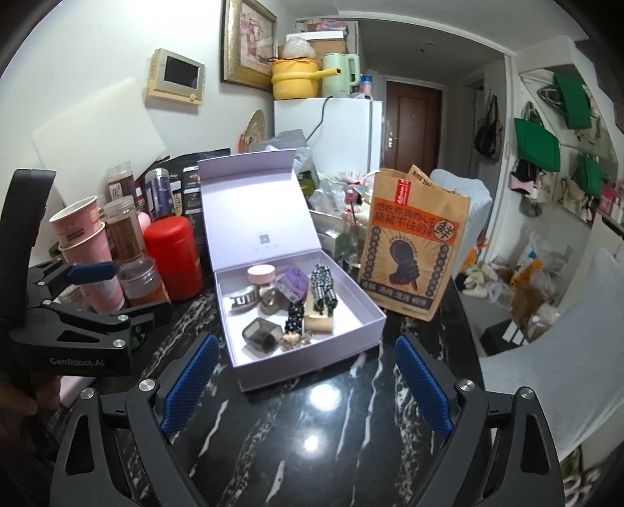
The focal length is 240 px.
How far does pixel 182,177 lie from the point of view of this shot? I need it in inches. 18.8
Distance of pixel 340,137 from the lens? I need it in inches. 38.6
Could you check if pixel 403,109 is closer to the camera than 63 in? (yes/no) no
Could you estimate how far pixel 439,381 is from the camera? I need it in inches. 3.0
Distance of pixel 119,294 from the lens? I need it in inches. 11.7
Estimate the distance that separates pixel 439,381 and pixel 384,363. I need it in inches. 10.9
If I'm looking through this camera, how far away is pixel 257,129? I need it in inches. 29.0
